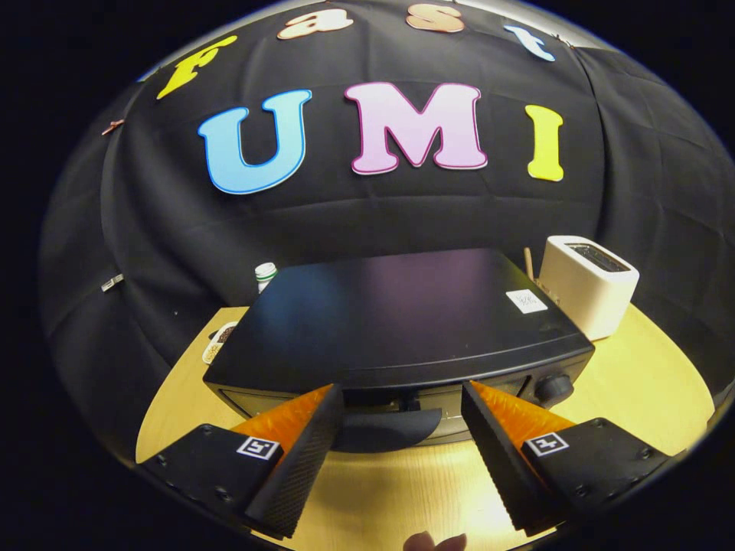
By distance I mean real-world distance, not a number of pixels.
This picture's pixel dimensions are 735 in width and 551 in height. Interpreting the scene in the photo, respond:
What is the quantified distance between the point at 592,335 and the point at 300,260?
0.744 m

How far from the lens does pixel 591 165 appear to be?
0.547 m

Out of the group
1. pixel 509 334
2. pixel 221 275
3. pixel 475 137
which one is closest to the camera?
pixel 509 334

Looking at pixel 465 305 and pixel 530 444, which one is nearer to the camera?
pixel 530 444

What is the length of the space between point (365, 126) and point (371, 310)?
565mm

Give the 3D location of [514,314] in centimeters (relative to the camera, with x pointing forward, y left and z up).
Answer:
(18.6, -12.5, -3.8)

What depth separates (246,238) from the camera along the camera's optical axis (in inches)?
26.26

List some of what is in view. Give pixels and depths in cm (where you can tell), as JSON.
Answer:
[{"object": "green cap", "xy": [265, 274], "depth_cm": 36.4}, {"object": "small dish", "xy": [219, 341]}, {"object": "white pop-up toaster", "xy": [587, 285], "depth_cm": 30.6}, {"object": "wooden table", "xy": [644, 383]}, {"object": "black toaster oven", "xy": [398, 322], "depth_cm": 20.3}, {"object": "round knob", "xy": [553, 389], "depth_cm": 14.1}]

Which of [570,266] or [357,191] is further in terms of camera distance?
[357,191]

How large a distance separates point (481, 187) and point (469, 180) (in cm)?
4.4

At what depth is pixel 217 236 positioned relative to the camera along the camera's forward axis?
65.0 cm

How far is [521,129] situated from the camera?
1.701ft

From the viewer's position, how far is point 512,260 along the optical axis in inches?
28.50

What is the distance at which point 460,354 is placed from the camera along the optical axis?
159mm

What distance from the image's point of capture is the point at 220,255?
67.9 centimetres

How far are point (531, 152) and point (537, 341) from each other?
0.729m

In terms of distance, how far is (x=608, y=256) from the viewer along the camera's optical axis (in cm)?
31.2

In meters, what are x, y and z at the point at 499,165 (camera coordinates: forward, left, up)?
(0.581, -0.361, 0.369)
